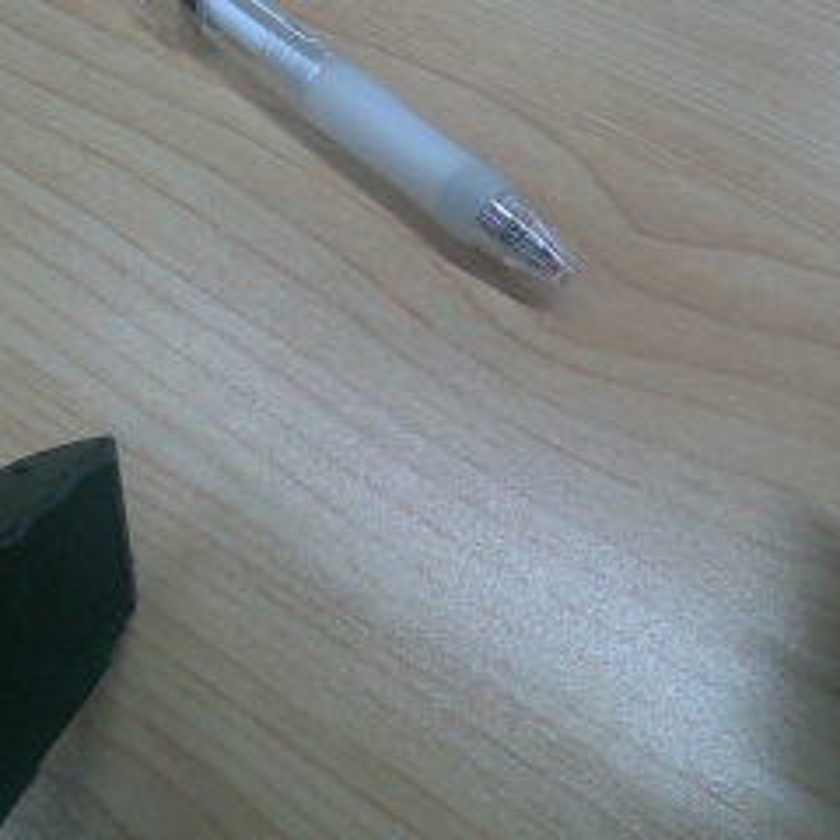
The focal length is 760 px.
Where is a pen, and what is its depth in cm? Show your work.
Position in the image: (348, 106)
Endpoints: (349, 148), (390, 91)
Apparent span = sqrt((390 - 349)^2 + (148 - 91)^2) = 70 px
Physical span ≈ 1.1 cm
Depth = focal length * physical span / apparent span = 760 * 1.1 / 70 = 11.9 cm
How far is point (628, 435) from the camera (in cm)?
10.8
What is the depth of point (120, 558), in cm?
8.3
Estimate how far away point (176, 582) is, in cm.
10.0
